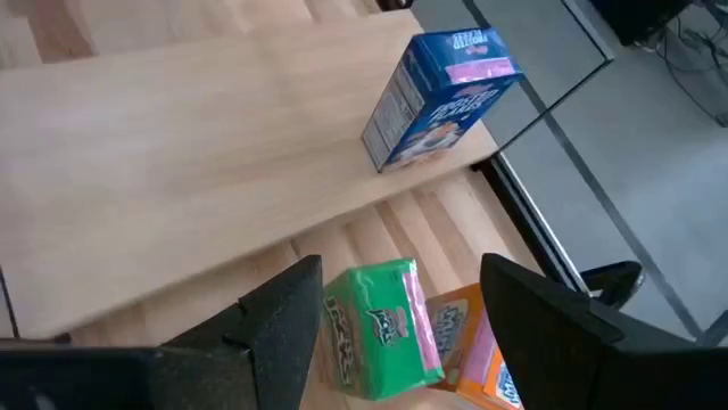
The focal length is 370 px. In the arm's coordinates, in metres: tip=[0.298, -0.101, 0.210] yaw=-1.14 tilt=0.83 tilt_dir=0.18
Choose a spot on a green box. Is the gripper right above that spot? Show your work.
Green box: at (381, 330)
Where the gripper would land: (318, 332)
Gap right in the picture: about 0.023 m
Gap up in the picture: about -0.006 m
Picture right, in the arm's axes = (cos(yaw), sin(yaw)) = (cos(-1.14), sin(-1.14)) = (0.418, -0.909)
Picture up, in the arm's axes = (-sin(yaw), cos(yaw)) = (0.909, 0.418)
Move = gap right * picture right + gap up * picture up = 0.023 * (0.418, -0.909) + (-0.006) * (0.909, 0.418) = (0.004, -0.023) m
Goal = tip + move = (0.298, -0.101) + (0.004, -0.023) = (0.302, -0.124) m
Distance to move = sqrt(0.004^2 + (-0.023)^2) = 0.023 m
Lined up (within 0.02 m)? 0.023 >= 0.02, so no
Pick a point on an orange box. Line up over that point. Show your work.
Orange box: at (456, 341)
Where the gripper would land: (318, 332)
Gap right in the picture: about 0.080 m
Gap up in the picture: about -0.008 m
Picture right, in the arm's axes = (cos(yaw), sin(yaw)) = (cos(-1.14), sin(-1.14)) = (0.418, -0.909)
Picture up, in the arm's axes = (-sin(yaw), cos(yaw)) = (0.909, 0.418)
Move = gap right * picture right + gap up * picture up = 0.080 * (0.418, -0.909) + (-0.008) * (0.909, 0.418) = (0.026, -0.076) m
Goal = tip + move = (0.298, -0.101) + (0.026, -0.076) = (0.324, -0.177) m
Distance to move = sqrt(0.026^2 + (-0.076)^2) = 0.080 m
Lined up before moving (within 0.02 m)? 0.080 >= 0.02, so no
